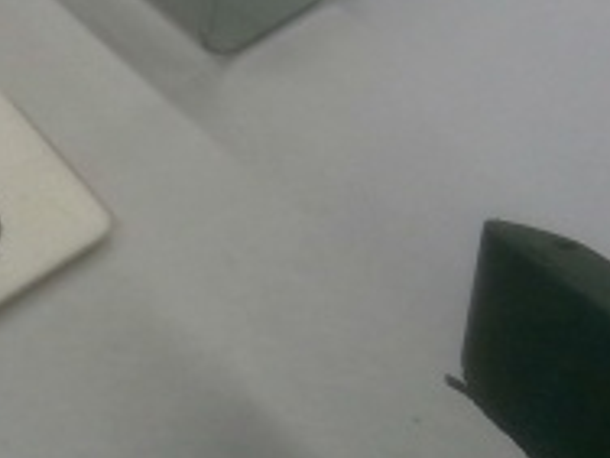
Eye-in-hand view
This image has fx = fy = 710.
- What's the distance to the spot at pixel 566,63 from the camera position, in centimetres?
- 22.8 centimetres
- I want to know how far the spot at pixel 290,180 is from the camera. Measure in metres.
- 0.186 metres
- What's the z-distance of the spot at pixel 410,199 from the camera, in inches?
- 7.5 inches
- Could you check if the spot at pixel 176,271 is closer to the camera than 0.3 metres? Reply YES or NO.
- YES
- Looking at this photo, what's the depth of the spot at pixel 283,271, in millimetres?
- 172 millimetres
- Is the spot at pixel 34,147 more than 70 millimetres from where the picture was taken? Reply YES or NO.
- YES
